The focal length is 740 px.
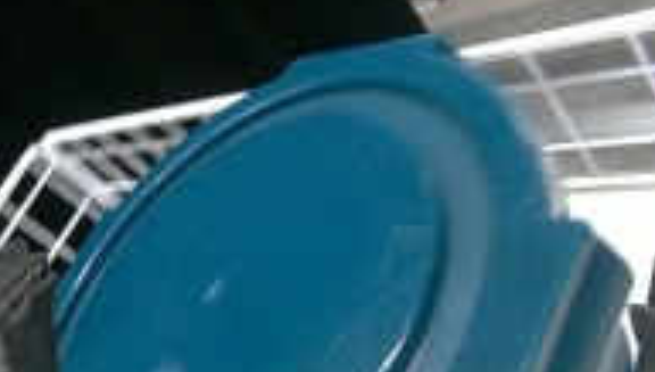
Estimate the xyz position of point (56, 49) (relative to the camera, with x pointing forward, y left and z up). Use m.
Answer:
(1.127, 0.414, 0.207)

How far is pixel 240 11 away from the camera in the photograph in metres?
1.342

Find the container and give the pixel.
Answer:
[295, 356]

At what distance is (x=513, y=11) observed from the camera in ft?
4.831

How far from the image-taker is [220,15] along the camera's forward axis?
132.4 cm

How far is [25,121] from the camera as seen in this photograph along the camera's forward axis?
3.605ft

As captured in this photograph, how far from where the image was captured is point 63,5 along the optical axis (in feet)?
3.718

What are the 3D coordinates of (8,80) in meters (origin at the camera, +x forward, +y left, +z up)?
(1.079, 0.470, 0.155)

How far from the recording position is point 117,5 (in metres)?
1.194

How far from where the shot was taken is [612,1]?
1.318 meters

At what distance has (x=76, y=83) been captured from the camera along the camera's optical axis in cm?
115.1
